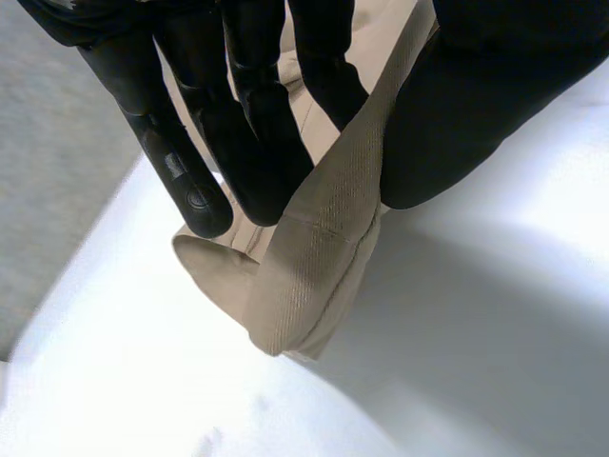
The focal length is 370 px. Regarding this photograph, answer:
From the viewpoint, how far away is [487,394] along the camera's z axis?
0.637 feet

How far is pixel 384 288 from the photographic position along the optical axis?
255 mm

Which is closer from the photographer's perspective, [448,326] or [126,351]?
[448,326]

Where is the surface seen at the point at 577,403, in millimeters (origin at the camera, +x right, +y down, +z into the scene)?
(127, 80, 173)

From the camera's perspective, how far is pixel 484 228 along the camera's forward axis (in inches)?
9.30

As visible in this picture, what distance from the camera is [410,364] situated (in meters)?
0.222

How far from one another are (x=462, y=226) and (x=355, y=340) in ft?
0.340

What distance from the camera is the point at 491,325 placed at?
0.683 ft

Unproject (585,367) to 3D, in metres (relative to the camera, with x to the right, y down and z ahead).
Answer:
(0.134, 0.065, 0.177)

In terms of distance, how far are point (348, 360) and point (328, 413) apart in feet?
0.114

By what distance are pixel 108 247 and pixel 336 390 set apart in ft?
1.535

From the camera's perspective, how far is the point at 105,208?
678 mm

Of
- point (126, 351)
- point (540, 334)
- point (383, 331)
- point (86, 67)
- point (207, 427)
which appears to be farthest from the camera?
point (86, 67)

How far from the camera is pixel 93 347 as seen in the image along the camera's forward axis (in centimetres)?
45.0

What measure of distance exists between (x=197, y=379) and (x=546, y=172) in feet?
0.991

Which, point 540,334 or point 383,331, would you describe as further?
point 383,331

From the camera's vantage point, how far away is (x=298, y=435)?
0.783 ft
